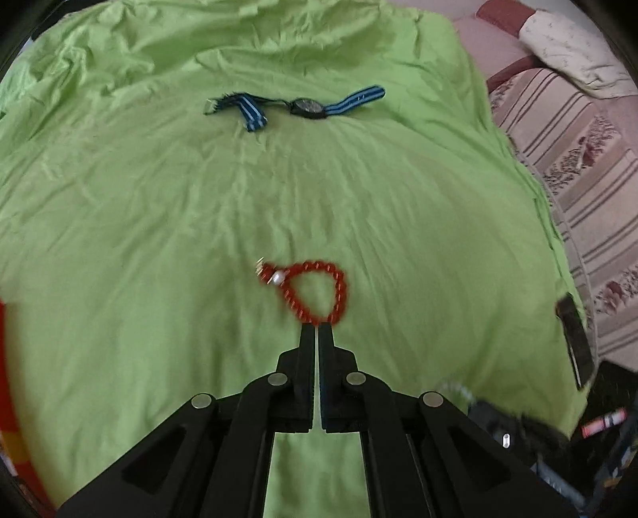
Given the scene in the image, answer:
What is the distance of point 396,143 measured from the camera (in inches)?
10.41

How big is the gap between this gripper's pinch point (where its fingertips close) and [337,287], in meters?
0.043

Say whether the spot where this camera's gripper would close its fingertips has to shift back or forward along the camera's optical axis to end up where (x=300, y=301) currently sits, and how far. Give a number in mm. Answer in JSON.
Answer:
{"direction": "forward", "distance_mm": 23}

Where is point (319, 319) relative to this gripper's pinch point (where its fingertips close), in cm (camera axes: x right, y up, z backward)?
(0.2, 0.1, -2.2)

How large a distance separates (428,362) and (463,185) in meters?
0.239

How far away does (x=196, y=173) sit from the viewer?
0.168 metres

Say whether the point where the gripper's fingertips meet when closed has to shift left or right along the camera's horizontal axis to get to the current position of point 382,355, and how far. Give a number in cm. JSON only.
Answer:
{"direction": "right", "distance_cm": 4.4}

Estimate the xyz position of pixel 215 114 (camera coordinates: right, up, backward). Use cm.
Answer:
(-10.6, 15.8, -20.4)

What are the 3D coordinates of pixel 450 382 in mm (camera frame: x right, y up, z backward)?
(103, -90, -154)

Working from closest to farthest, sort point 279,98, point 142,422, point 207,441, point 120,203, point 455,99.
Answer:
point 207,441 → point 142,422 → point 120,203 → point 279,98 → point 455,99

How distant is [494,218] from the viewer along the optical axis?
0.263 metres

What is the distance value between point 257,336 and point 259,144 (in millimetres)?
168

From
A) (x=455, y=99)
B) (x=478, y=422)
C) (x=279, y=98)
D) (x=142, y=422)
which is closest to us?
(x=142, y=422)

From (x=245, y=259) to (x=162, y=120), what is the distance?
18.7 cm

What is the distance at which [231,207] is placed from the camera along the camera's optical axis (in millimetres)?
166

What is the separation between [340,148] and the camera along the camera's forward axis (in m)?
0.235

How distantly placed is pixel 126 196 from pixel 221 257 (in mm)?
100

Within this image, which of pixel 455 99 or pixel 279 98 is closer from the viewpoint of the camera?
pixel 279 98

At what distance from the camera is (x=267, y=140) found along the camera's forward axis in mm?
207

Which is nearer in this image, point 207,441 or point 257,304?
point 207,441

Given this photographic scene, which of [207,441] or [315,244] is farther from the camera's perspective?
[315,244]

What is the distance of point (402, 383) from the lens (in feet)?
0.480

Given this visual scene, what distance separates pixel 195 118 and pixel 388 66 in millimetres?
312

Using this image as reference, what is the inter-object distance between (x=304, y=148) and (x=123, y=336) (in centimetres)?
21.7

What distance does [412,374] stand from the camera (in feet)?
0.496

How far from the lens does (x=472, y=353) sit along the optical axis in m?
0.170

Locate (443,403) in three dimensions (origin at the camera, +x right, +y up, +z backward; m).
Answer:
(0.039, -0.043, -0.060)
